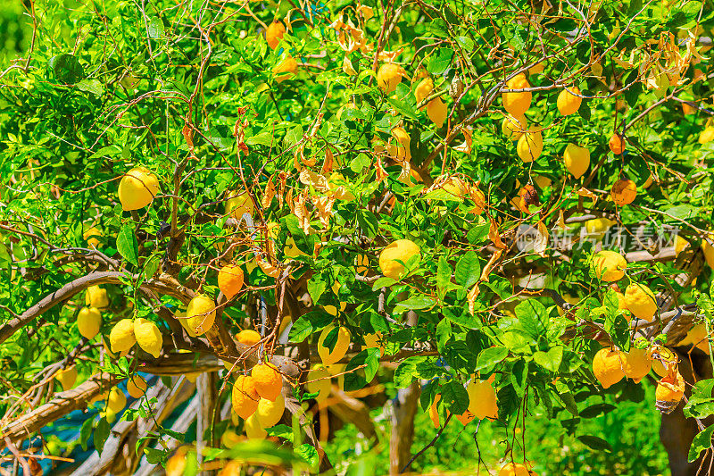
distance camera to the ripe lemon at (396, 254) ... 194.0 centimeters
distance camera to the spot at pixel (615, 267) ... 210.9 centimeters
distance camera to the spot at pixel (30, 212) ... 235.2 centimeters
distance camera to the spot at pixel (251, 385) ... 191.5 centimeters
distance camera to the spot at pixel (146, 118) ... 253.0 centimeters
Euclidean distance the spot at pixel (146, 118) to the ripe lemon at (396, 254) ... 89.5 centimeters
